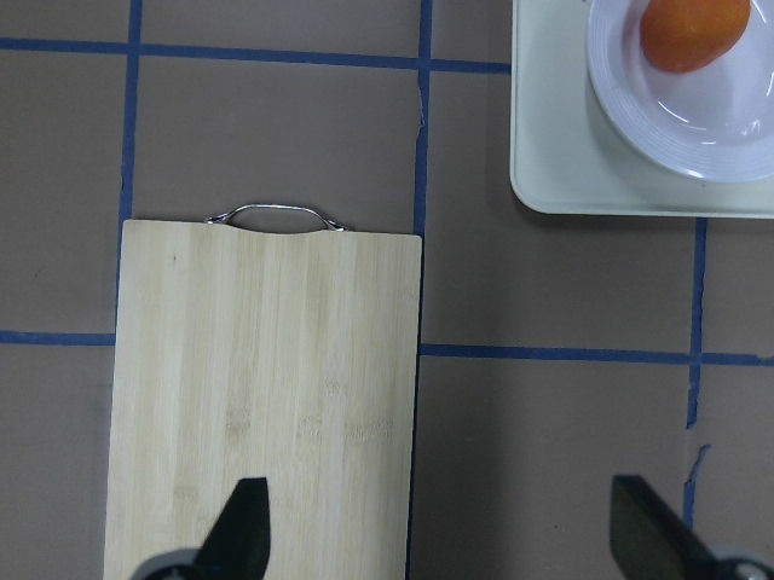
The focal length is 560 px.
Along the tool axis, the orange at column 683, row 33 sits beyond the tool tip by 29.3 centimetres.
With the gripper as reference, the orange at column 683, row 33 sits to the right.
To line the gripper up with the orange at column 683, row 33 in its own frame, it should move 20.8 centimetres to the right and 22.3 centimetres up.
